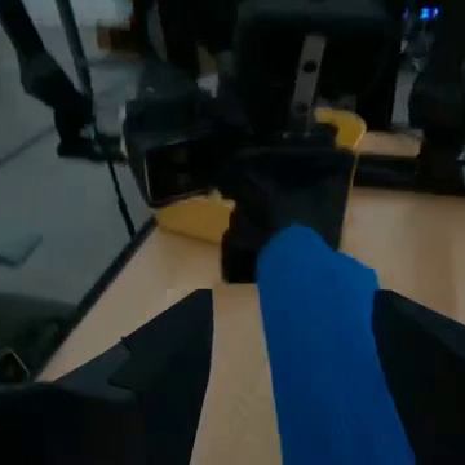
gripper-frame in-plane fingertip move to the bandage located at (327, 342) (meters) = right 0.016 / down 0.035
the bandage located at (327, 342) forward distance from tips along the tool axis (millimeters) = 33
